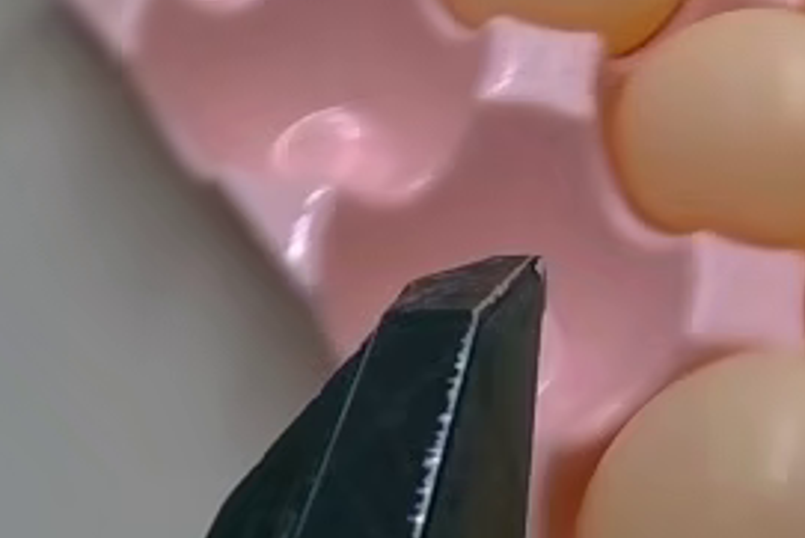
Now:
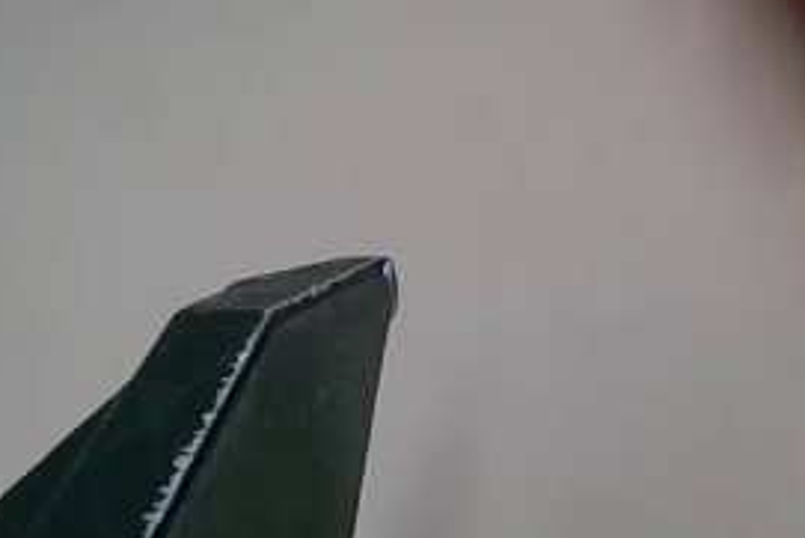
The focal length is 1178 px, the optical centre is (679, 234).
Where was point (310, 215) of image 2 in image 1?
out of view
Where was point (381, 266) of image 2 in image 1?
on the gripper
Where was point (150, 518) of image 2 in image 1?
on the gripper
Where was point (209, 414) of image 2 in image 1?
on the gripper
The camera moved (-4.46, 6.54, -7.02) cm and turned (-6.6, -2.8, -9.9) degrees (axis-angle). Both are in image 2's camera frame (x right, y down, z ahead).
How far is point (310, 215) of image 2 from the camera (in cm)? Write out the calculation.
Match in image 1: out of view, so can't triangulate
Estimated depth ≈ 19.0 cm
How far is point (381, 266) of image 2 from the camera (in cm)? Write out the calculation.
Match in image 1: it moves with the camera, so can't triangulate
Estimated depth ≈ 10.3 cm
